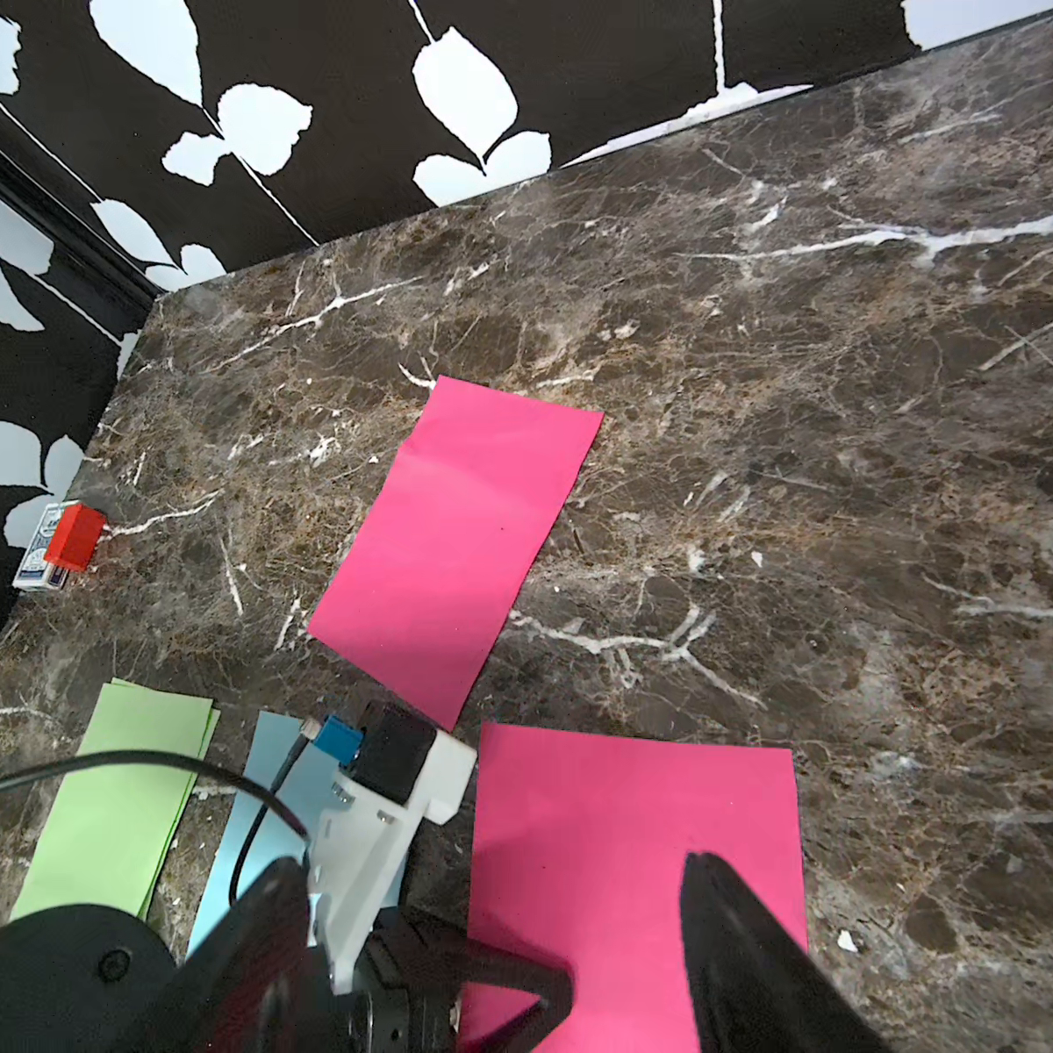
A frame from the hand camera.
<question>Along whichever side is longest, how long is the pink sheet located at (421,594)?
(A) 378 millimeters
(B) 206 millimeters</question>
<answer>(B) 206 millimeters</answer>
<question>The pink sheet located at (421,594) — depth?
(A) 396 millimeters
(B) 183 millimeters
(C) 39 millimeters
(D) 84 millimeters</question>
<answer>(A) 396 millimeters</answer>
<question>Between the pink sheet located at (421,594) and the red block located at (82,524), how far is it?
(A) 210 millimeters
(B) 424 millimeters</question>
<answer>(B) 424 millimeters</answer>
